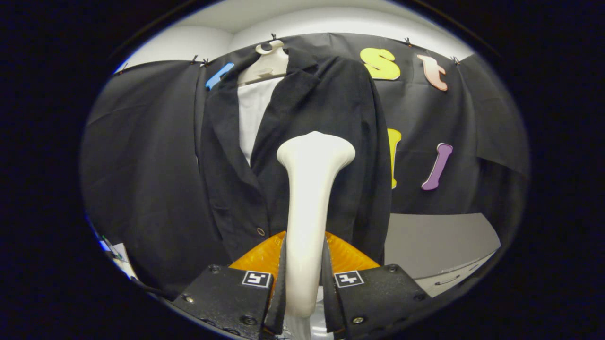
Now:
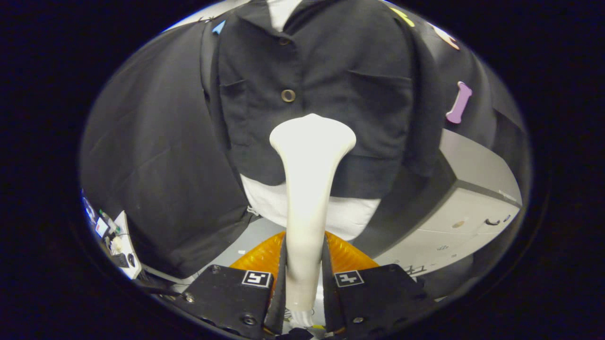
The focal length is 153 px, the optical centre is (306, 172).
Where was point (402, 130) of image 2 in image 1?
hidden
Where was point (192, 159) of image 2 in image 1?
[185, 221]
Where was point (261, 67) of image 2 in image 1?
[236, 199]
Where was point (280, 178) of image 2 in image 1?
hidden
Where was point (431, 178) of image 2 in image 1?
hidden
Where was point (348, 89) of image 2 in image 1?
hidden
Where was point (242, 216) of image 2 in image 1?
hidden
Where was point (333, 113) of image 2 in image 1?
hidden
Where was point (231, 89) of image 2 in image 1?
[217, 207]
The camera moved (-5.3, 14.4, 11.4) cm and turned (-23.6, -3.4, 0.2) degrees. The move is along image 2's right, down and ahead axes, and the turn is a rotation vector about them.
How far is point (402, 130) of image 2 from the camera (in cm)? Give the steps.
Same point in image 1: hidden, so can't triangulate
Estimated depth ≈ 17.7 cm
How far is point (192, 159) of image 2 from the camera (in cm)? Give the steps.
Same point in image 1: (185, 221)
Lens distortion: too large to triangulate
Estimated depth ≈ 72.2 cm
